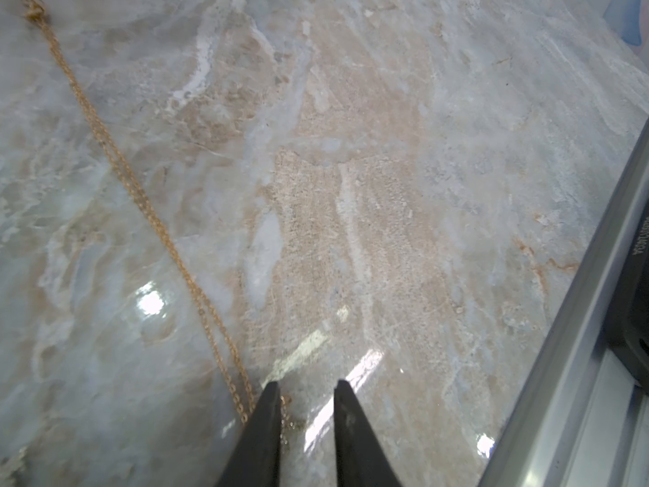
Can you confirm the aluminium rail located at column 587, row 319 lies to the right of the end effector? yes
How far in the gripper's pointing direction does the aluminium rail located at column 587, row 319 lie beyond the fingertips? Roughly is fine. approximately 7 cm
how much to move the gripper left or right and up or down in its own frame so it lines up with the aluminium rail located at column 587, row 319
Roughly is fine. 16 cm to the right; 4 cm down
